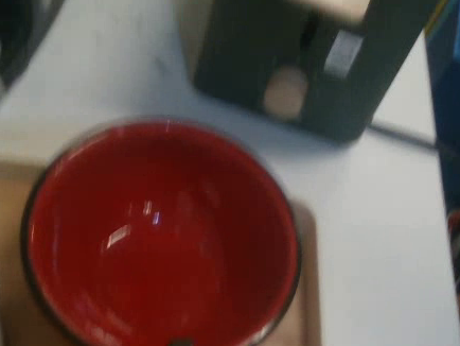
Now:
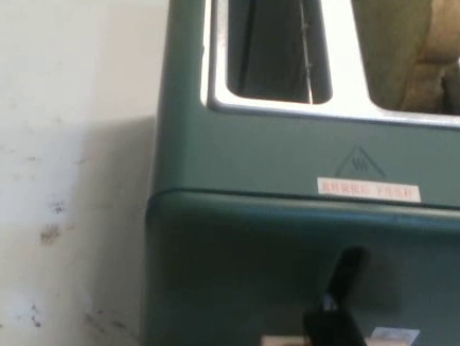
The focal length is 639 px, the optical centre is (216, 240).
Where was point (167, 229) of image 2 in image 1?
out of view
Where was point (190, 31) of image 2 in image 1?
out of view
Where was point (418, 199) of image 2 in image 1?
out of view
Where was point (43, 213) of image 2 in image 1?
out of view
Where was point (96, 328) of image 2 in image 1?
[174, 47]
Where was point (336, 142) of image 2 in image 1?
out of view
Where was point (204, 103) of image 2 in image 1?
out of view
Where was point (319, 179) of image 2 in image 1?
out of view
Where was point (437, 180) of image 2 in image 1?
out of view
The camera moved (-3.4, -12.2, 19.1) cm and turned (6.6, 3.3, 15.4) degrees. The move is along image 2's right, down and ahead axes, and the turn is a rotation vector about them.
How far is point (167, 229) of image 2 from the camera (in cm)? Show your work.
Same point in image 1: out of view, so can't triangulate
Depth ≈ 18.8 cm
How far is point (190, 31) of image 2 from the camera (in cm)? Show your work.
Same point in image 1: out of view, so can't triangulate
Depth ≈ 22.9 cm
